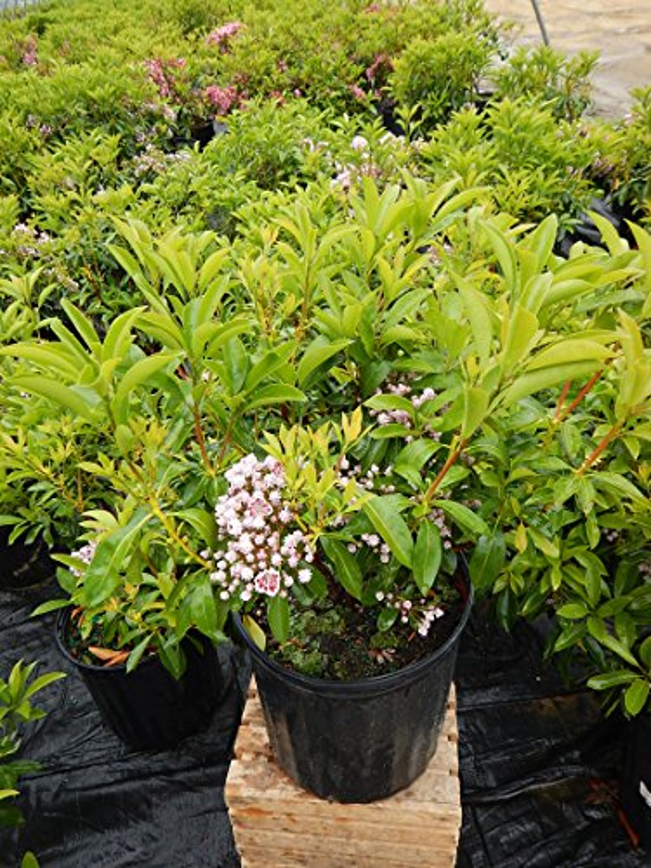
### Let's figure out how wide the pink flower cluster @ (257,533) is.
Just about 10.4 cm.

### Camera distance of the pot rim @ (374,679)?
111.4 cm.

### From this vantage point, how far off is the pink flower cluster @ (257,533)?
102.4 cm.

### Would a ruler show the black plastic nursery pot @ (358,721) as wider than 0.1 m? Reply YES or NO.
YES

